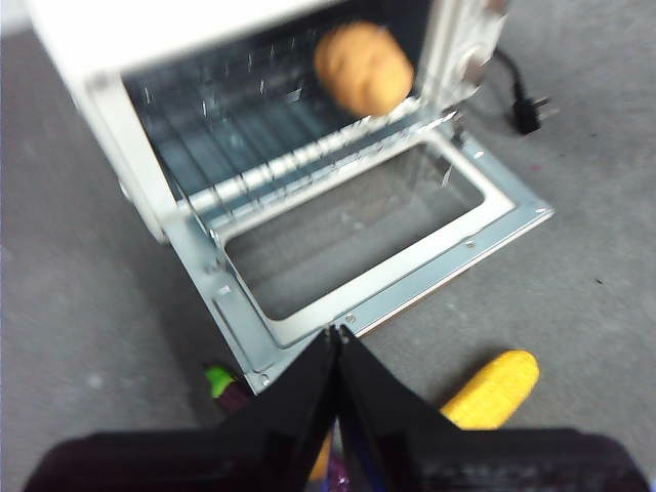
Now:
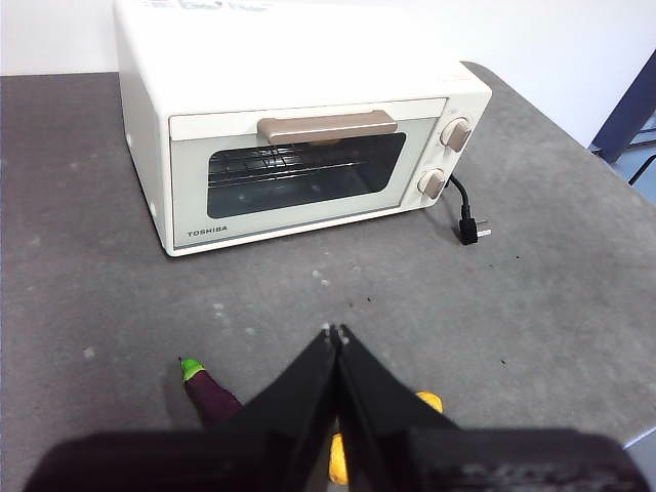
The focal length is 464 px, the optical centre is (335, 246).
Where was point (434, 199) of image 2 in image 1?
[477, 86]
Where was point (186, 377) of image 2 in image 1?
[214, 394]
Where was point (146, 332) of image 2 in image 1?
[157, 341]
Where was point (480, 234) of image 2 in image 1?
[541, 117]
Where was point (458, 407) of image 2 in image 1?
[554, 354]
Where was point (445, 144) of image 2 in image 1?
[483, 8]
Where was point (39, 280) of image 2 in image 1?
[20, 304]
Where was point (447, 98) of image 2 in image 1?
out of view
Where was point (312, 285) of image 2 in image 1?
[343, 234]
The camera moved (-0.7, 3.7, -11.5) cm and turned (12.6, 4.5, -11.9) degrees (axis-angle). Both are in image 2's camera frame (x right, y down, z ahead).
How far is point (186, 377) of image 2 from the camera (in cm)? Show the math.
Same point in image 1: (214, 394)
Lens distortion: small
Without the rotation = (214, 394) rotated by (-12.6, -4.5, 11.9) degrees = (117, 485)
Shift in y = 485 - 377 = 108 px
Pixels from centre = 485 - 246 = 239 px
Depth = (focal length * move down - pixels from centre * move ahead) / shift = (464 * 3.7 - 239 * (-11.5)) / 108 = (1716.8 - (-2748.5)) / 108 = 4465.3 / 108 = 41.3 cm
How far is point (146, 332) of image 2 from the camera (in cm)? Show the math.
Same point in image 1: (157, 341)
Lens distortion: small
Without the rotation = (157, 341) rotated by (-12.6, -4.5, 11.9) degrees = (72, 411)
Shift in y = 411 - 332 = 79 px
Pixels from centre = 411 - 246 = 165 px
Depth = (focal length * move down - pixels from centre * move ahead) / shift = (464 * 3.7 - 165 * (-11.5)) / 79 = (1716.8 - (-1897.5)) / 79 = 3614.3 / 79 = 45.8 cm
